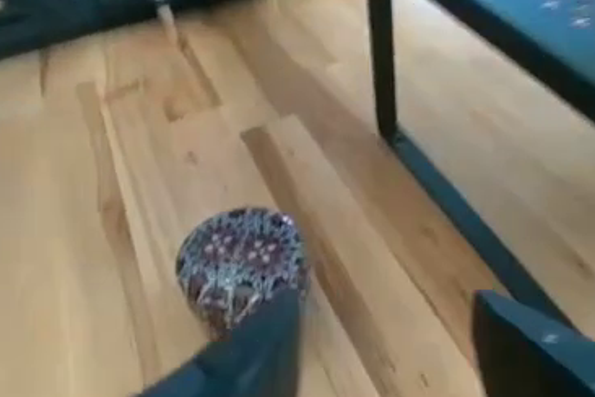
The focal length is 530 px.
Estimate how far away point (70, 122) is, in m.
0.407
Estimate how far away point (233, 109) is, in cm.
39.9
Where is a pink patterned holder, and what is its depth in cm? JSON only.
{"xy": [241, 256], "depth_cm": 24.5}
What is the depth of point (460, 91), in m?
0.391
